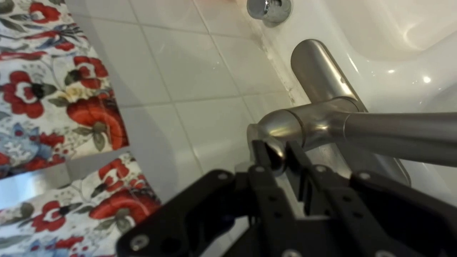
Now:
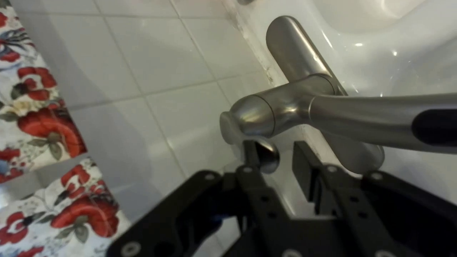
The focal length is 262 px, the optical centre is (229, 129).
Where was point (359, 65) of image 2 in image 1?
[386, 91]
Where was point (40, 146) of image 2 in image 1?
[84, 135]
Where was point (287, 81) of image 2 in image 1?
[309, 102]
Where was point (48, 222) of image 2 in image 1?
[86, 213]
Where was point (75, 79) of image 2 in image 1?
[111, 80]
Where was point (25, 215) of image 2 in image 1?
[61, 204]
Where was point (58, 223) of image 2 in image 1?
[97, 215]
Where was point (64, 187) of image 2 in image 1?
[101, 180]
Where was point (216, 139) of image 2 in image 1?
[240, 153]
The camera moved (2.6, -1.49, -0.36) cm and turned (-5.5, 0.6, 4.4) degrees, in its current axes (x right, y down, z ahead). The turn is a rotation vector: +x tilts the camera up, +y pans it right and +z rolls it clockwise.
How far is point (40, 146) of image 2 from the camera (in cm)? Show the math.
Same point in image 1: (84, 135)
Lens distortion: small
Corrected for the turn = (84, 135) rotated by (5.5, -0.6, -4.4) degrees = (80, 121)
Parallax in x = 80 - 40 = 40 px
Pixels from centre = 80 - 229 = -149 px
Depth = (focal length * move right - pixels from centre * move ahead) / parallax = (262 * 2.6 - (-149) * (-0.36)) / 40 = (681.2 - 53.64) / 40 = 627.56 / 40 = 15.7 cm
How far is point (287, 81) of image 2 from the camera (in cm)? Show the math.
Same point in image 1: (309, 102)
Lens distortion: small
Corrected for the turn = (309, 102) rotated by (5.5, -0.6, -4.4) degrees = (304, 70)
Parallax in x = 304 - 287 = 17 px
Pixels from centre = 304 - 229 = 75 px
Depth = (focal length * move right - pixels from centre * move ahead) / parallax = (262 * 2.6 - 75 * (-0.36)) / 17 = (681.2 - (-27)) / 17 = 708.2 / 17 = 41.7 cm
